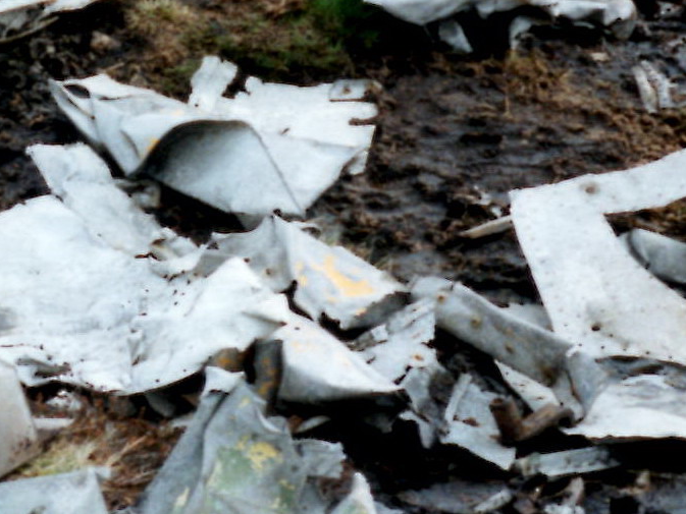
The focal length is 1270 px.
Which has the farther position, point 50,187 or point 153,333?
point 50,187

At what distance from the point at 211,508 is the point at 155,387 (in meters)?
0.62

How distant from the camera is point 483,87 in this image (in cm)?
493

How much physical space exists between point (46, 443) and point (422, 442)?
3.21 feet

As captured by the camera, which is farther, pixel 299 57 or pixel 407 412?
pixel 299 57

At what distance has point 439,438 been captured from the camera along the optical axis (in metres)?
3.33

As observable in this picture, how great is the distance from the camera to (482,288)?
3.93 meters

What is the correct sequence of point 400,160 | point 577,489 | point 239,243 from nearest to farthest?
point 577,489
point 239,243
point 400,160

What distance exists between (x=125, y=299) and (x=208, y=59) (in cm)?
144

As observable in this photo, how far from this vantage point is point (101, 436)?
301cm

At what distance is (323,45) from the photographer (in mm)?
4975

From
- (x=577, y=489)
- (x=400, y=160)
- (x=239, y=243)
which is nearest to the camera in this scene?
(x=577, y=489)

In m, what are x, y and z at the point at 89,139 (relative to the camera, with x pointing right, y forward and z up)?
(-0.87, 4.31, 0.41)

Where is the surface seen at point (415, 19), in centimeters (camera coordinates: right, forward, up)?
(26, 498, 90)

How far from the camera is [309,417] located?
327 cm

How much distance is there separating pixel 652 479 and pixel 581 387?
0.30 m

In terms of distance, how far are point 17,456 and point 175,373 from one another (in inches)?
20.8

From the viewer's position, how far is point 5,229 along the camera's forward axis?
3.83 metres

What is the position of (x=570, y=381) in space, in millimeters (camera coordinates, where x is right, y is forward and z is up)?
(589, 3499, -331)

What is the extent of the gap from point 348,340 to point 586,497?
2.59 feet

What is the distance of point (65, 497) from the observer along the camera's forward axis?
240cm

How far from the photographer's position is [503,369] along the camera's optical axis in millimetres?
3571
